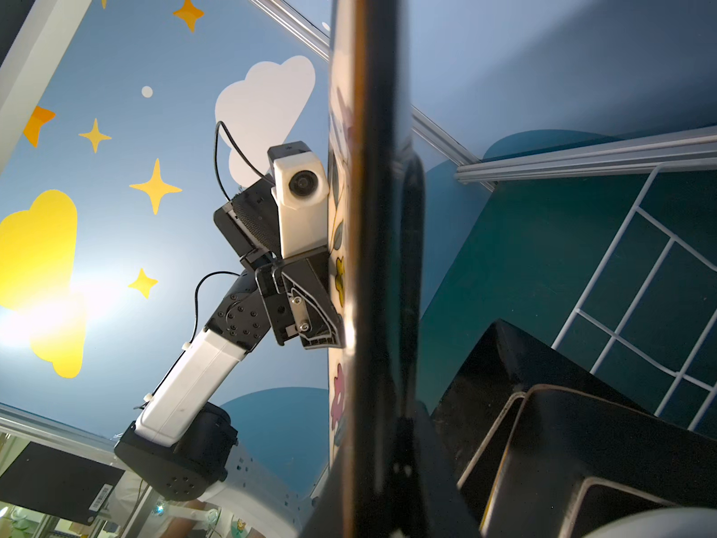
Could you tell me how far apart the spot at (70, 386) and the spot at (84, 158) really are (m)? 0.489 meters
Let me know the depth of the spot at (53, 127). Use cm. 64.4 centimeters
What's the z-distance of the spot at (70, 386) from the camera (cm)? 76.3 centimeters
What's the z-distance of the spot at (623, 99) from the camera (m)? 0.338 meters
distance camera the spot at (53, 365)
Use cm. 74.8 centimeters
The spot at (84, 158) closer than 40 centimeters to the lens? No
